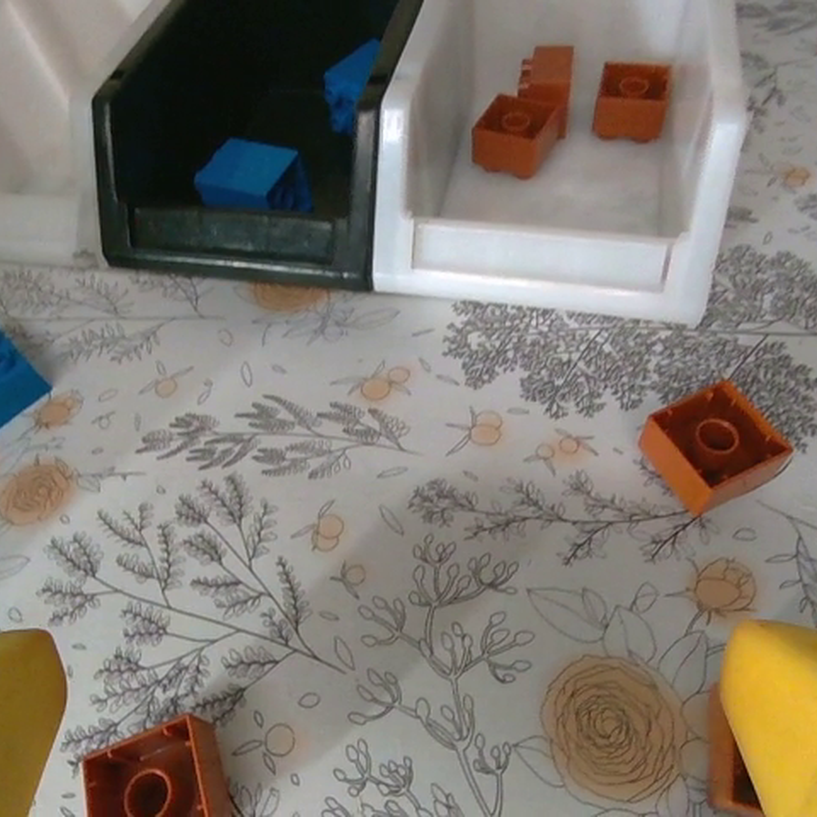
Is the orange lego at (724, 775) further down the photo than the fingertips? Yes.
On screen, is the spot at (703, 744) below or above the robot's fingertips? The spot at (703, 744) appears below the robot's fingertips in the 2D image.
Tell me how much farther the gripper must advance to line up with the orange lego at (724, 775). 0.041 m ahead.
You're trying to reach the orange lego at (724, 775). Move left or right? Right, that's it.
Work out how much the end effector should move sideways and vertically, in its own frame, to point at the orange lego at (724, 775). It's 0.085 m right and 0.083 m down in the gripper's frame.
